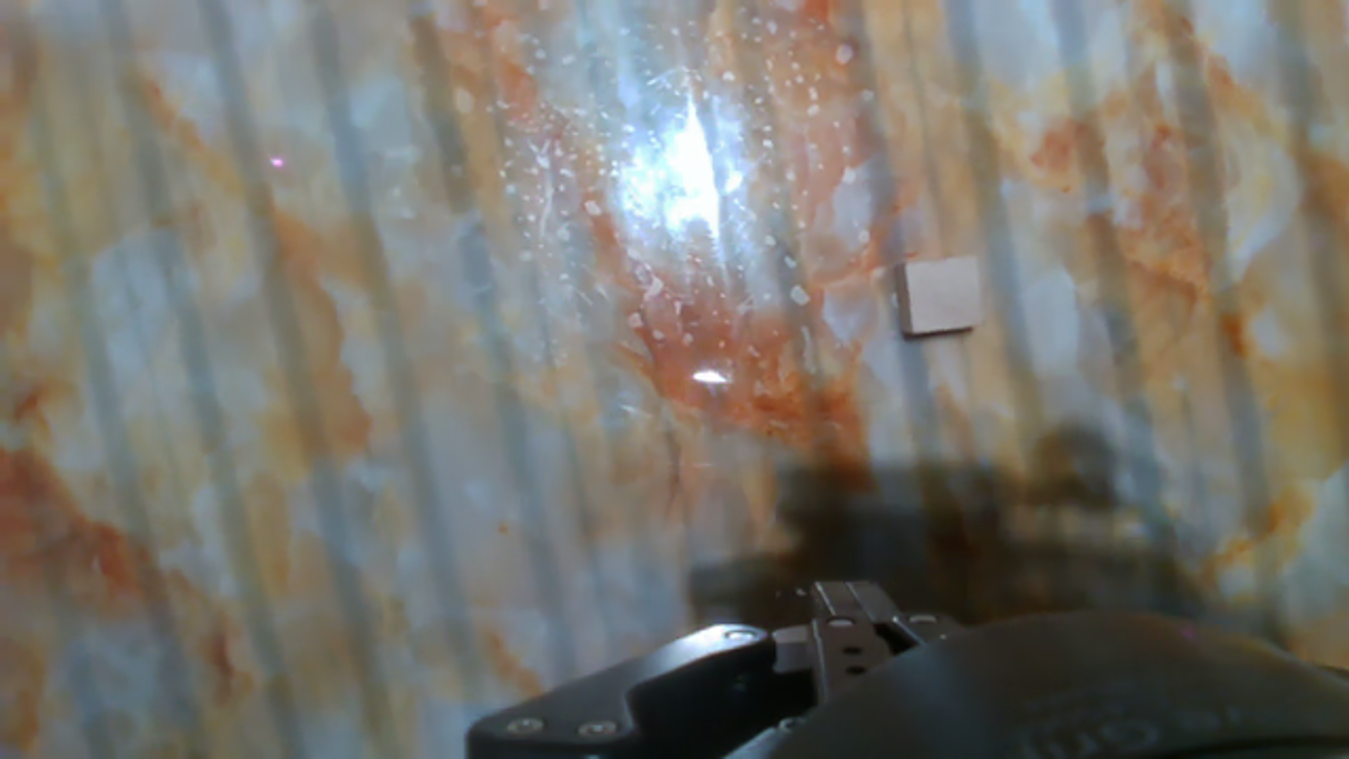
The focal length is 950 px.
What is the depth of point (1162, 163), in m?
0.41
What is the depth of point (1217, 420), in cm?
42.0
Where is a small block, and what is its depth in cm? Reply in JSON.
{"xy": [939, 283], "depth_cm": 39.2}
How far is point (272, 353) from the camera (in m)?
0.43
